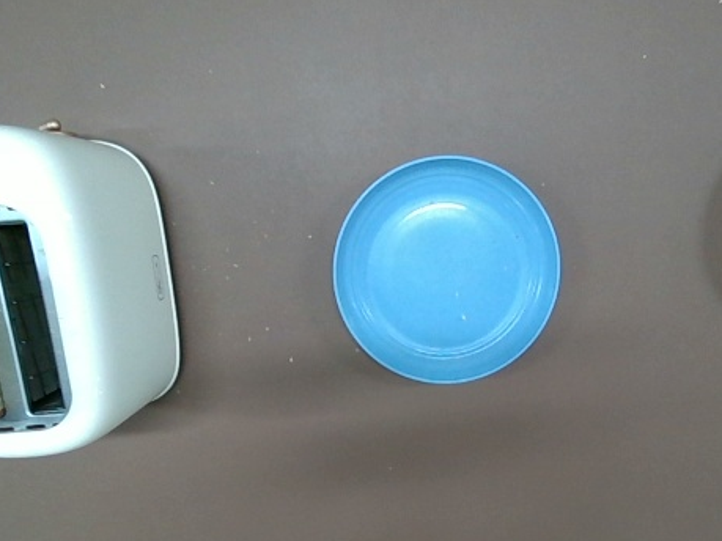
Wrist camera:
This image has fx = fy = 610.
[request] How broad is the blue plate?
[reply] 0.197 meters
